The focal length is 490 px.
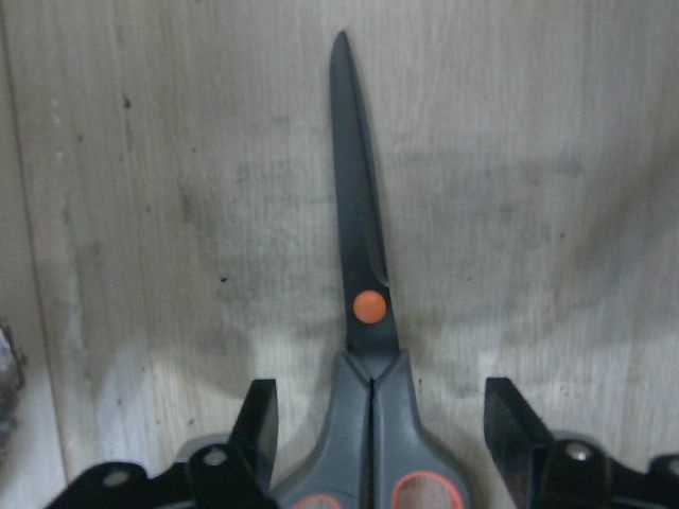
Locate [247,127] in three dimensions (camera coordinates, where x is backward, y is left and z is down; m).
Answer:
(-0.145, 0.028, -0.037)

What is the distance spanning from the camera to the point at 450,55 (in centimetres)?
14.1

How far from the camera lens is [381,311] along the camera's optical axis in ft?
0.472

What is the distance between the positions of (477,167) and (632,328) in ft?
0.241

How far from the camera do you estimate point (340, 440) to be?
14.2cm

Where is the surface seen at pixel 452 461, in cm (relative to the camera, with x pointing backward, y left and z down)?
(-14.7, -3.2, 6.3)

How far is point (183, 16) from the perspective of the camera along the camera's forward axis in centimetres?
13.9

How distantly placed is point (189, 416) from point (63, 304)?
0.059 m

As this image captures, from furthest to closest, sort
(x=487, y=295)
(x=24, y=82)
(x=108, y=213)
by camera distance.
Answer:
(x=487, y=295), (x=108, y=213), (x=24, y=82)

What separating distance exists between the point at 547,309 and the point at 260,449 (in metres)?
0.100

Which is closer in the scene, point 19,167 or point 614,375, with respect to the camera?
point 19,167

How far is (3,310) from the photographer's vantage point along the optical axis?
10.7 centimetres

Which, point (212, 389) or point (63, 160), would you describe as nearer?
point (63, 160)

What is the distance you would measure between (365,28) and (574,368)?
4.89 inches

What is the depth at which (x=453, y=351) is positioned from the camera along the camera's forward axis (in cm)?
15.7

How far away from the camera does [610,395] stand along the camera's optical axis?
161mm

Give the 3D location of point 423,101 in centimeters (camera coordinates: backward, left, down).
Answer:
(-14.2, -2.3, -4.4)

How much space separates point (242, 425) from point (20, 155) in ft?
0.251

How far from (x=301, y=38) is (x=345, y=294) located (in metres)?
0.075

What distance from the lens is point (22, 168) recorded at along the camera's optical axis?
0.353 ft

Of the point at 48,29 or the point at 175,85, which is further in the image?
the point at 175,85

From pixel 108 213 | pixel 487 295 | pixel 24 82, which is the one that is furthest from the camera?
pixel 487 295

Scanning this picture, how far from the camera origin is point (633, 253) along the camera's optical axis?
153 mm
